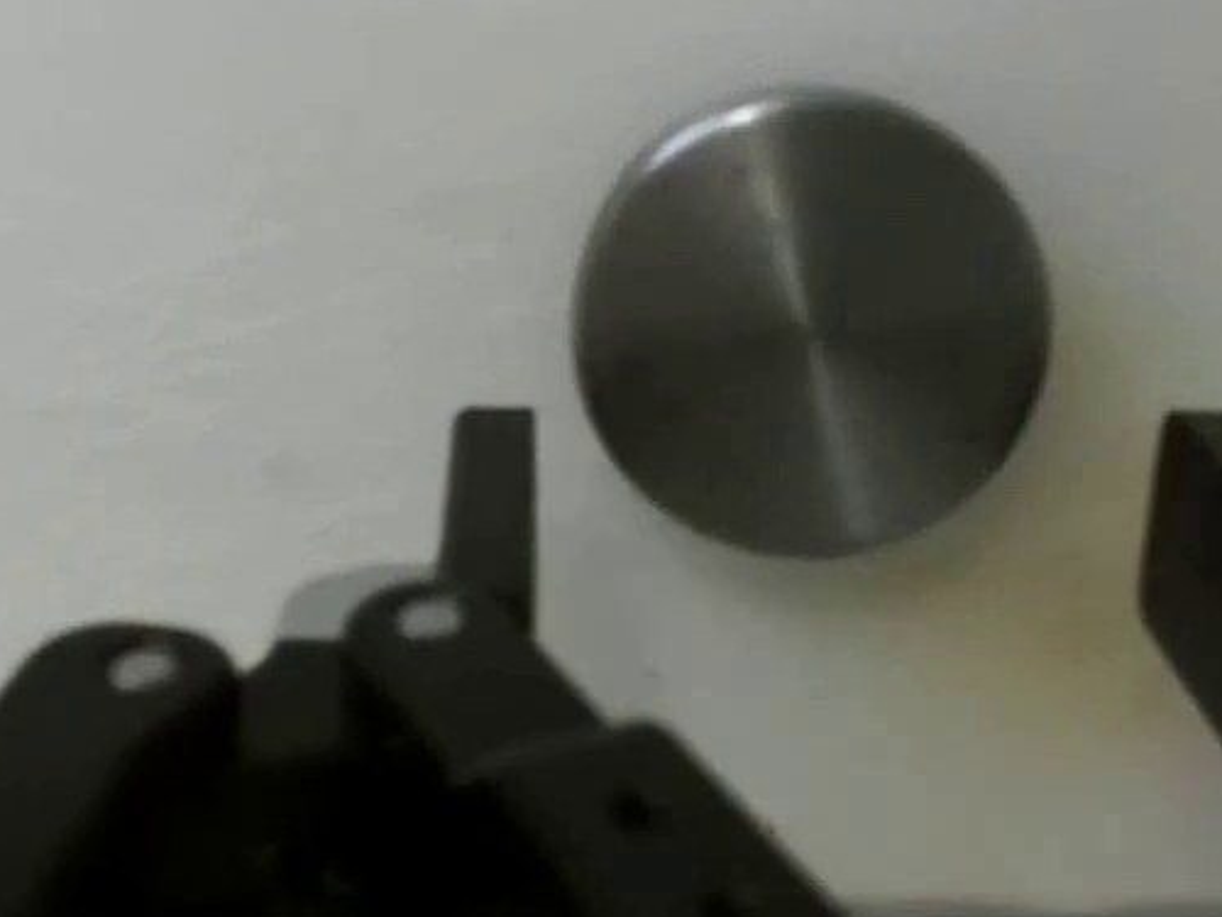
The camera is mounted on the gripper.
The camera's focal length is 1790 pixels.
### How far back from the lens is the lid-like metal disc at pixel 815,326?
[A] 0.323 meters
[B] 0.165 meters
B

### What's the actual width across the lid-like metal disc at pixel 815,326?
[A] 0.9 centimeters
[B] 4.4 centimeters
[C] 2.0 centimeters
B

